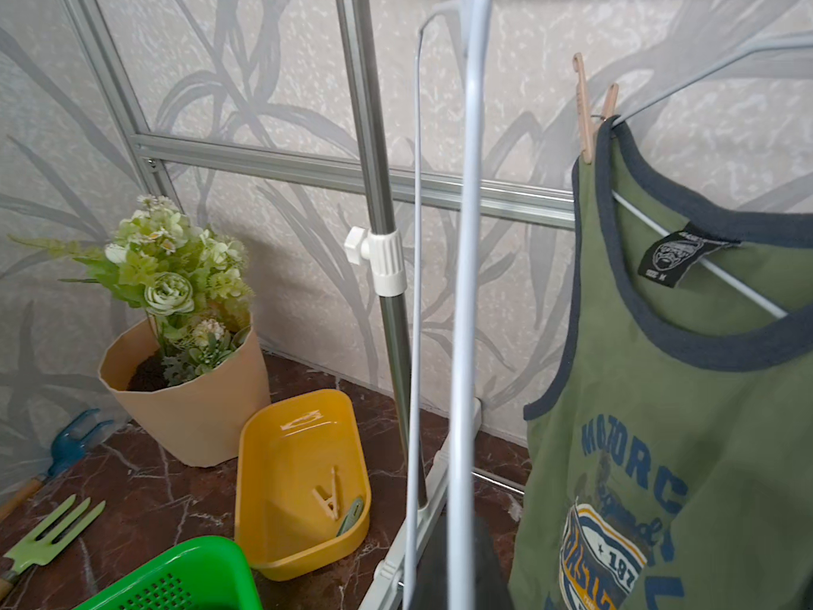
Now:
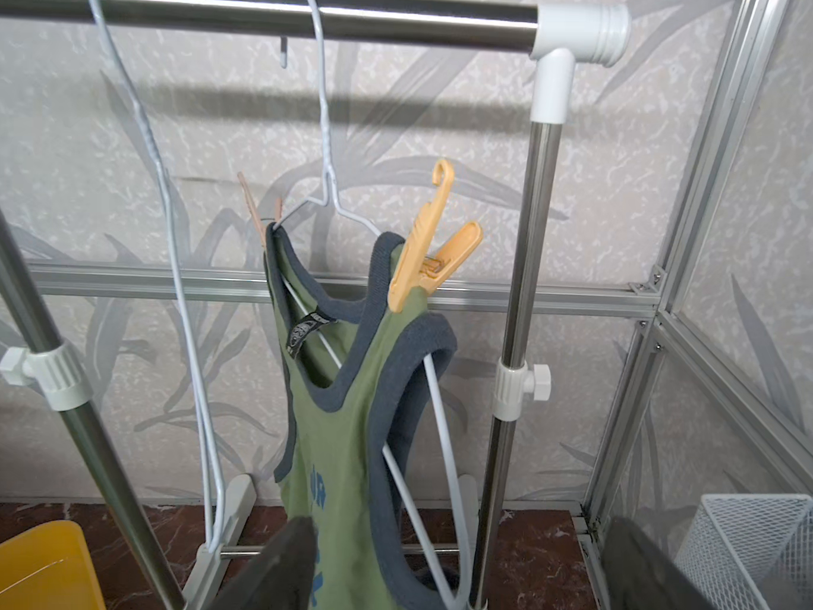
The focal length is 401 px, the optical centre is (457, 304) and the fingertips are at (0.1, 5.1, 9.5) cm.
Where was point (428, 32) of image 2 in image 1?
out of view
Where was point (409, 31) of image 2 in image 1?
out of view
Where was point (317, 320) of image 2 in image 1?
[699, 241]
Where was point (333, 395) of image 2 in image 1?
[738, 349]
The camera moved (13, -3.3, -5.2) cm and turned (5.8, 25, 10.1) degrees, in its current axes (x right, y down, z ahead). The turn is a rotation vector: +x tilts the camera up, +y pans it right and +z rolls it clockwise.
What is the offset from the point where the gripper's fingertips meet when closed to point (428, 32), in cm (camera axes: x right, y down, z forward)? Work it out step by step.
In image 1: out of view, so can't triangulate
Estimated depth ≈ 21.1 cm
Right of the camera ≈ -1.5 cm
Down from the camera ≈ -13.4 cm
From the fingertips = (right, down, depth) - fingertips = (-1.5, -13.4, 21.1) - (0.1, 5.1, 9.5) = (-1.6, -18.5, 11.6) cm
Is that point where the fingertips would close? no
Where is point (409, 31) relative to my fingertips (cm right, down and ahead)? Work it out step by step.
In image 1: out of view, so can't triangulate
Estimated depth ≈ 21.1 cm
Right of the camera ≈ -2.5 cm
Down from the camera ≈ -13.4 cm
From the fingertips = (right, down, depth) - fingertips = (-2.5, -13.4, 21.1) - (0.1, 5.1, 9.5) = (-2.6, -18.5, 11.6) cm
Is that point where the fingertips would close? no
